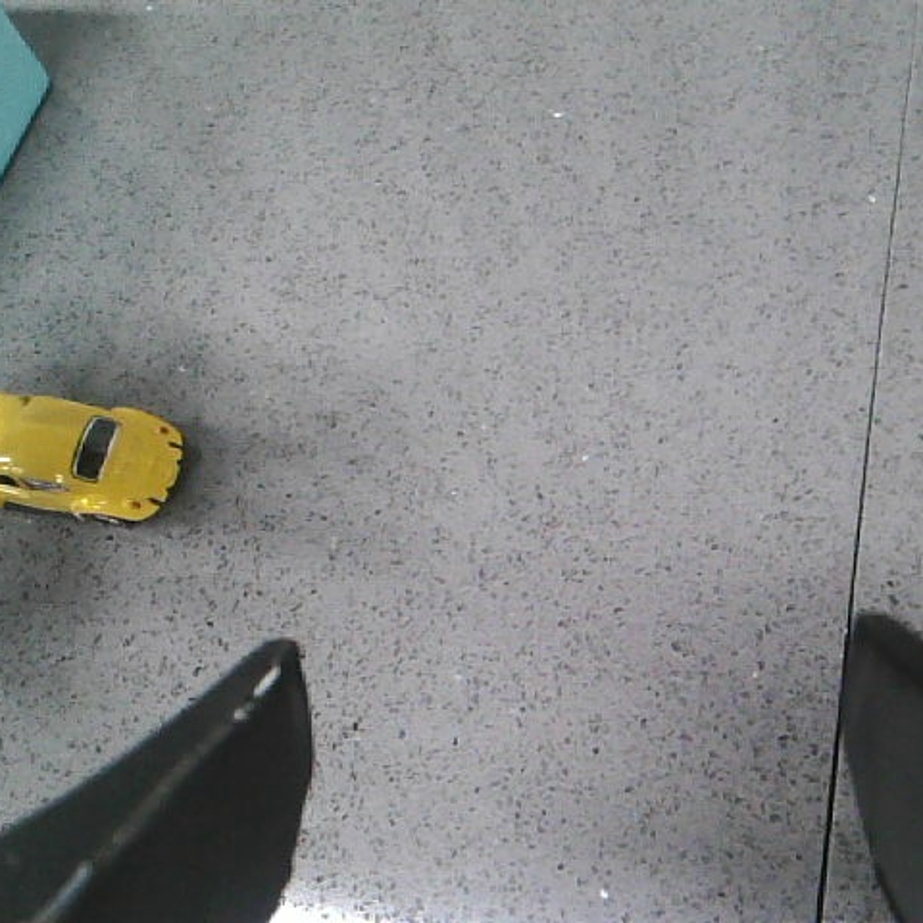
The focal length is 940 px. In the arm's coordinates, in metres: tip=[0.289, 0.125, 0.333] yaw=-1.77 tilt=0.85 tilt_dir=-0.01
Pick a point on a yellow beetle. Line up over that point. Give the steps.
Yellow beetle: pixel (45, 452)
Going straight down, the gripper lands at: (734, 835)
Gap right in the image ≈ -0.244 m
Gap up in the image ≈ 0.138 m
Image right, in the arm's axes = (cos(yaw), sin(yaw)) = (cos(-1.77), sin(-1.77)) = (-0.198, -0.980)
Image up, in the arm's axes = (-sin(yaw), cos(yaw)) = (0.980, -0.198)
Move = gap right × image right + gap up × image up = -0.244 × (-0.198, -0.980) + 0.138 × (0.980, -0.198) = (0.184, 0.212) m
Target = tip + move = (0.289, 0.125) + (0.184, 0.212) = (0.473, 0.337) m
Length of the move = √(0.184² + 0.212²) = 0.281 m
Already lined up (within 0.02 m)? 0.281 ≥ 0.02, so no
